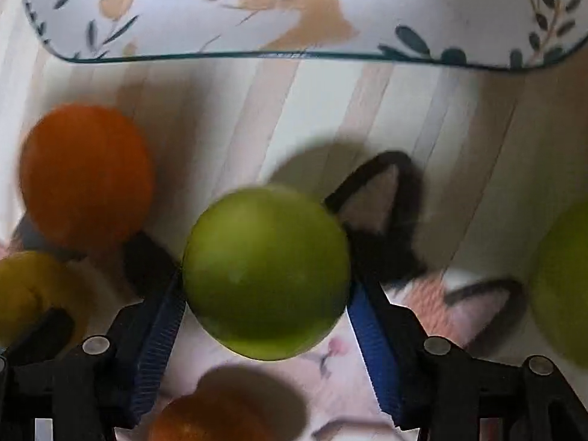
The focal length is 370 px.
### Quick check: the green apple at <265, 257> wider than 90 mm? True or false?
false

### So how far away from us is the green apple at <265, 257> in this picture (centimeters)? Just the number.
10

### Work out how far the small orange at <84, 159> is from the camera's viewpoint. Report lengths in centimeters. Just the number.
12

